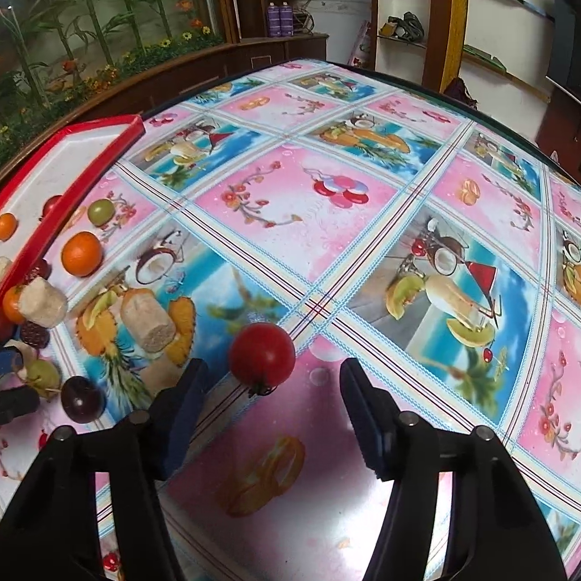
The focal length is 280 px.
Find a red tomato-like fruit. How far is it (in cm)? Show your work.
Location: (261, 355)
Opposite edges: (238, 380), (286, 332)
Span in the image = √((286 − 238)² + (380 − 332)²) = 68 px
Real span ≈ 3.1 cm
Distance = focal length × real span ÷ span in the image = 280 × 3.1 ÷ 68 = 12.8 cm
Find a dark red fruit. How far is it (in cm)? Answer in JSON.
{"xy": [82, 401], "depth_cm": 11.6}
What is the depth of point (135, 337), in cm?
13.6
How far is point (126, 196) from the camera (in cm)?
23.2
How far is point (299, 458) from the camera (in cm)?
11.5
